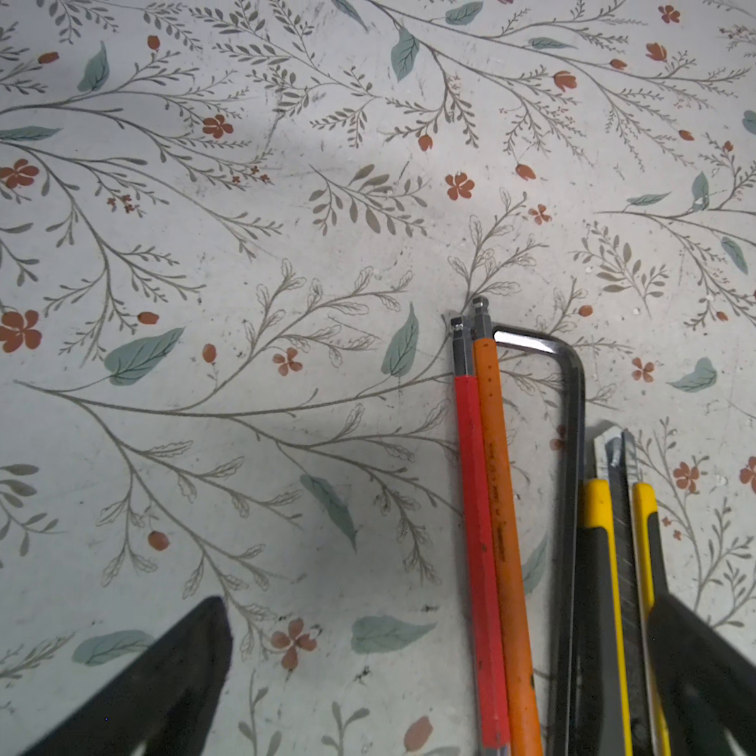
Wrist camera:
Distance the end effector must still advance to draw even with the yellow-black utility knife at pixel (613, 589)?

5.0 centimeters

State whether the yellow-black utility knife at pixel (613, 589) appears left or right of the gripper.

right

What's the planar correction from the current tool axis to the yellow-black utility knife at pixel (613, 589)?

right: 6.9 centimeters, down: 5.4 centimeters

